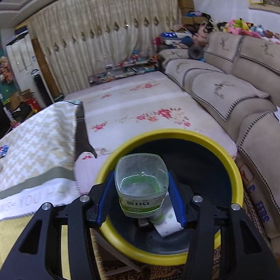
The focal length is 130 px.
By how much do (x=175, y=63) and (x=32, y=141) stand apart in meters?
1.72

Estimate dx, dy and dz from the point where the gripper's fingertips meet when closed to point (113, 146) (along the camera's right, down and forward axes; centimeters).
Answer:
(-18.6, 1.1, 80.2)

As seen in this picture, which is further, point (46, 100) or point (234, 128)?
point (46, 100)

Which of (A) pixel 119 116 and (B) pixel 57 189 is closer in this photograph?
(B) pixel 57 189

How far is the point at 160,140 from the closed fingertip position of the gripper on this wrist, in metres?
0.14

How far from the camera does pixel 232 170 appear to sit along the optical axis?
170 millimetres

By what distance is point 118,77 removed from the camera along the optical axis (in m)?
2.12

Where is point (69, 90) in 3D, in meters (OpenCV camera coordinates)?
(-1.511, -1.040, 2.393)

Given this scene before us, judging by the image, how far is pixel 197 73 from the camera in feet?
3.57

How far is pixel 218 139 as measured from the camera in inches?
31.83

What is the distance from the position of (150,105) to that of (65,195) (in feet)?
4.01

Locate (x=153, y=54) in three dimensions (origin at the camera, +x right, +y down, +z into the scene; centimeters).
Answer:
(26.9, -172.9, 225.5)

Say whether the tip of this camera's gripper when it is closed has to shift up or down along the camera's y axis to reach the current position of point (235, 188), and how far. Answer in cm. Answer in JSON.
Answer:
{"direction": "down", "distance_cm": 3.4}

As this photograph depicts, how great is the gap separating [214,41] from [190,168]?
190.2 centimetres

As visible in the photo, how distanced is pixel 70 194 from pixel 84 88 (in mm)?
2786

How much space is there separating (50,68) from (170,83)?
2375 millimetres

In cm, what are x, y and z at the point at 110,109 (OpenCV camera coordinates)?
(-30.9, -33.0, 136.5)

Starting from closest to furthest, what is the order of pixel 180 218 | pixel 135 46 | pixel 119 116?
pixel 180 218, pixel 119 116, pixel 135 46

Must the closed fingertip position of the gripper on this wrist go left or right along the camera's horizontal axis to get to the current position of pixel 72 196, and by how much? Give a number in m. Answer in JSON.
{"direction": "left", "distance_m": 0.093}

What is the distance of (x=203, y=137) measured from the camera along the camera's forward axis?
229 millimetres

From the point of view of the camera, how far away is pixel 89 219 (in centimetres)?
6.2

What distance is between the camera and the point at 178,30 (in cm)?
174.3

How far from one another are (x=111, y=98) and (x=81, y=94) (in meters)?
0.78

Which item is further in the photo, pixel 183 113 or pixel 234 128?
pixel 183 113

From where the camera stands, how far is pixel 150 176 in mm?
120

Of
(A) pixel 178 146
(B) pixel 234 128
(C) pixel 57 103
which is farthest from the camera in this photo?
(B) pixel 234 128

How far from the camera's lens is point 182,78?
1.29 m
